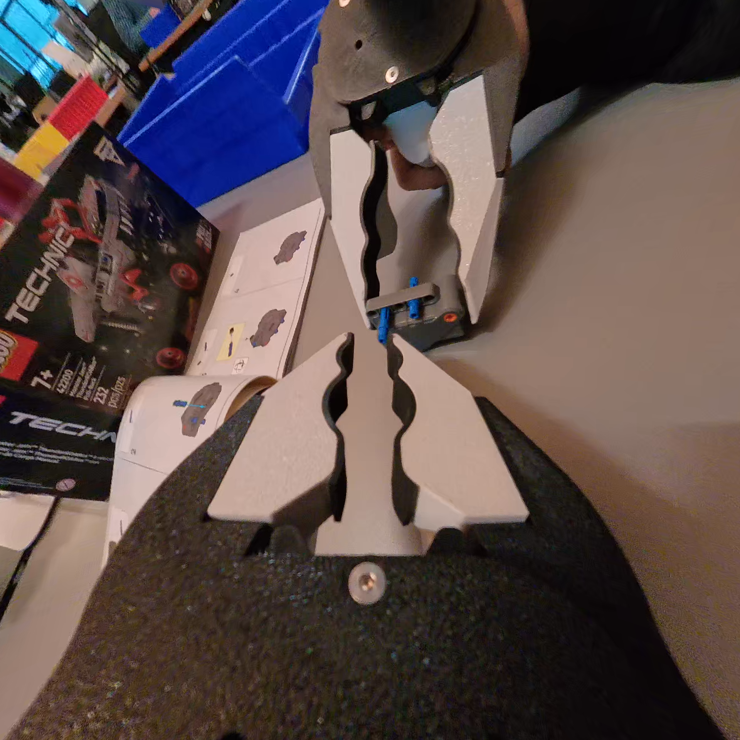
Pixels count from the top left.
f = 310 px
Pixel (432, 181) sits twenty centimetres from the camera.
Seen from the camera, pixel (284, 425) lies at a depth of nine centimetres.
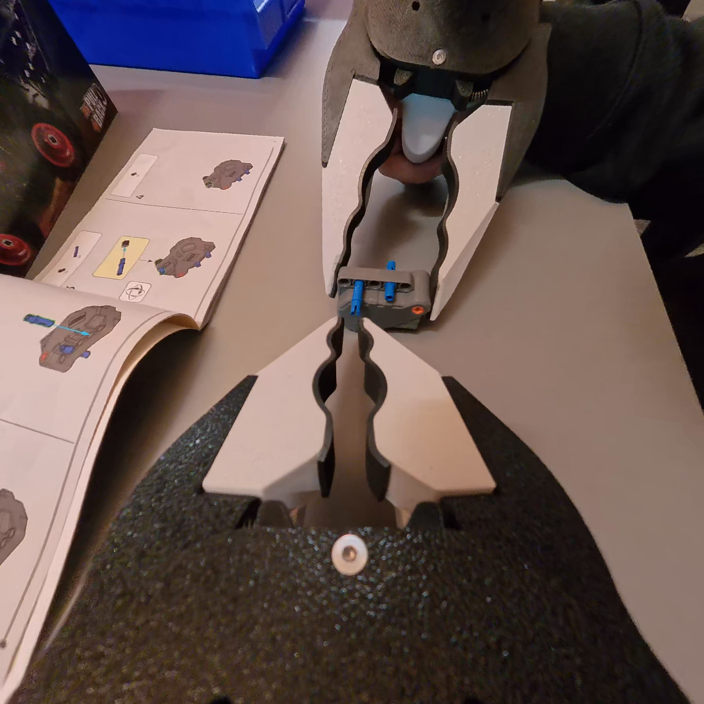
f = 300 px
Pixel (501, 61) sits thirteen centimetres from the camera.
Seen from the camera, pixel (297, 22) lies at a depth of thirty-seven centimetres.
